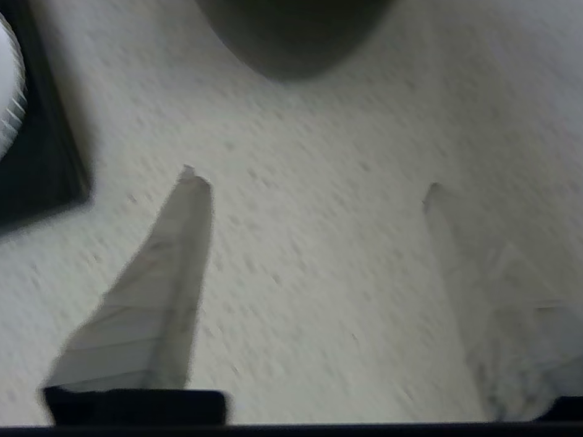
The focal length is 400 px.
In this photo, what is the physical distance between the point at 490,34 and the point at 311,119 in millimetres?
98

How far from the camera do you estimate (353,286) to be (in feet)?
0.58

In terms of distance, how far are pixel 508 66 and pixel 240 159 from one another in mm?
136

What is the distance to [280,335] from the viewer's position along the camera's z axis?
172mm

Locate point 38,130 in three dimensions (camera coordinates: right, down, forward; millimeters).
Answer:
(-115, -40, 178)

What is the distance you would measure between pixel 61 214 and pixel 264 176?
0.304ft

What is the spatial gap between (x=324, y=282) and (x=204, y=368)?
0.208 feet

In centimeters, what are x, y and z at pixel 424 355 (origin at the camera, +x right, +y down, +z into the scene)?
(5.7, 5.9, 17.2)

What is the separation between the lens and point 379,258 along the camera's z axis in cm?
17.8

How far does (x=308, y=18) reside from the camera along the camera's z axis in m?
0.20

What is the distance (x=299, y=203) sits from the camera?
0.18 m

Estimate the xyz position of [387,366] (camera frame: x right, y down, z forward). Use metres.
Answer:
(0.041, 0.064, 0.171)

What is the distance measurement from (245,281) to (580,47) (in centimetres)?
19.7

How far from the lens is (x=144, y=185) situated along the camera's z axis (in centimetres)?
18.1

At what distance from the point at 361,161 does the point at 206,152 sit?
71mm

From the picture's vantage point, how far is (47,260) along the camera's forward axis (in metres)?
0.17

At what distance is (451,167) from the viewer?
186 millimetres

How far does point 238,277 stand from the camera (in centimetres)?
17.6
